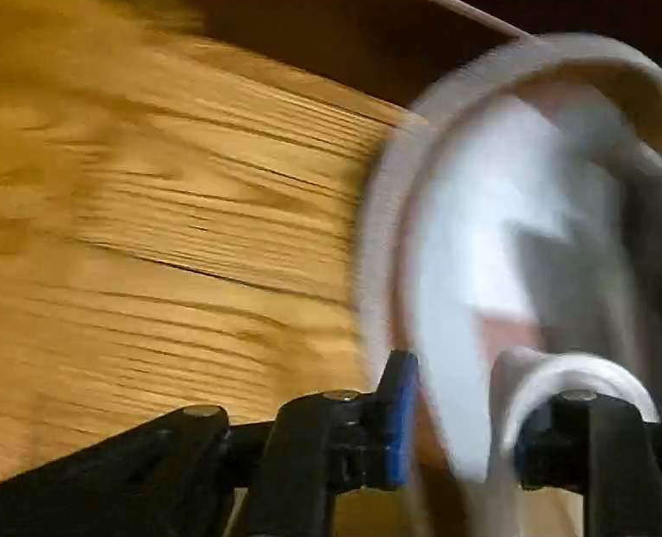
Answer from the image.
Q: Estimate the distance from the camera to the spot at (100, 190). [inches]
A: 10.9in
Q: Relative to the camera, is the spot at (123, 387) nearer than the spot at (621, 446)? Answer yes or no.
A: No
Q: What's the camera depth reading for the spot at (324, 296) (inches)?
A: 11.9in
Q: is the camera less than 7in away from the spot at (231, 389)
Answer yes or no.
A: No
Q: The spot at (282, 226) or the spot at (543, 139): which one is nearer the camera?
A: The spot at (282, 226)
